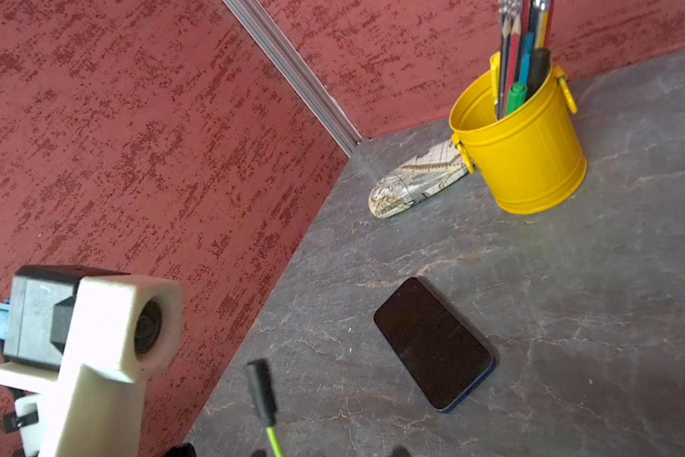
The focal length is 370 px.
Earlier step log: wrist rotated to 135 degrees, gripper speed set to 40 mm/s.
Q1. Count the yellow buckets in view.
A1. There is one yellow bucket.

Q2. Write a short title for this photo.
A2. Robot's View of a Marbled Desktop

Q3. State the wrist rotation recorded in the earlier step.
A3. 135 degrees

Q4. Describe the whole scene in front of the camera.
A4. A grey marbled surface meets mottled red walls, seen at a tilt. On it are a dark smartphone, a yellow bucket holding pens and brushes, and a long patterned object with a rounded end. Part of a white and black robotic device shows at the lower left, near a black-tipped green wire or stick.

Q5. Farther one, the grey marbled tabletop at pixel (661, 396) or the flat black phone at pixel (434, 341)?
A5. I think the flat black phone.

